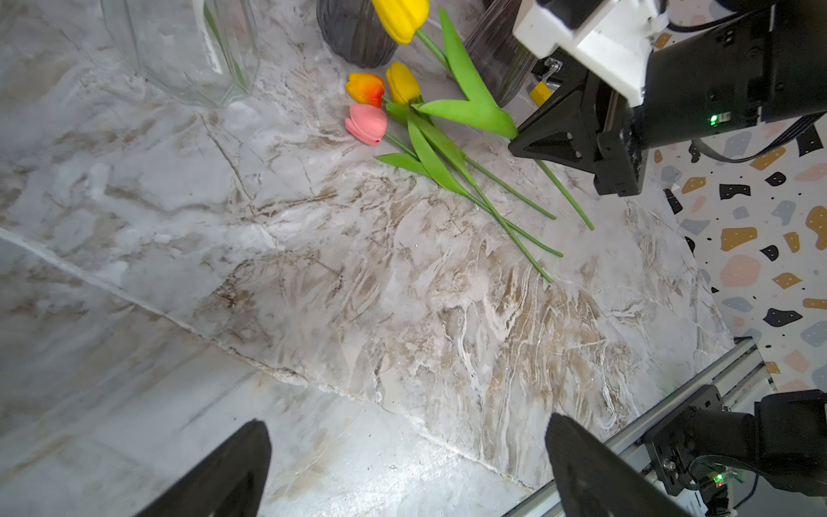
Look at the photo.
What distance is the pink tulip at (366,123) from the robot's fingertips (cm)? Digits only.
=> 28.7
What is the full left/right, up/down, forward/back move of the jaws toward the yellow tulip at (403,83) (cm)? Digits only. Use signs: + is left and down and forward.
=> 0.5, -11.5, 30.9
